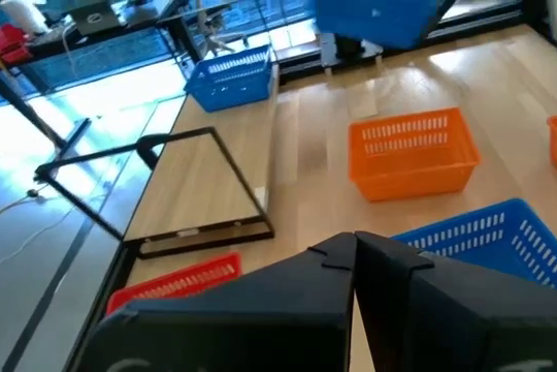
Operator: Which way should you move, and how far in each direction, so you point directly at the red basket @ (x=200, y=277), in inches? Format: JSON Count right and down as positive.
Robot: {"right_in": -6.2, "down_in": 7.1}
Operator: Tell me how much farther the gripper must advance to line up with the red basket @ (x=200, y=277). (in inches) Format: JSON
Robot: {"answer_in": 9.5}
